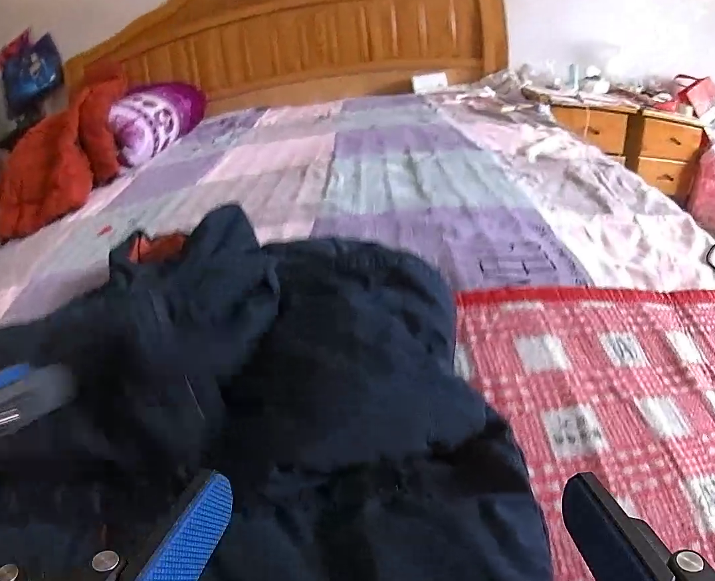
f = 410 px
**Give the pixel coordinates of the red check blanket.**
<712, 426>

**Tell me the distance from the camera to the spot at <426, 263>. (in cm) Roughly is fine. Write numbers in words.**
Thirty-two centimetres

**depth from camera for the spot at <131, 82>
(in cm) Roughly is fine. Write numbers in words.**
One hundred fifty centimetres

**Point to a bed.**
<412, 187>

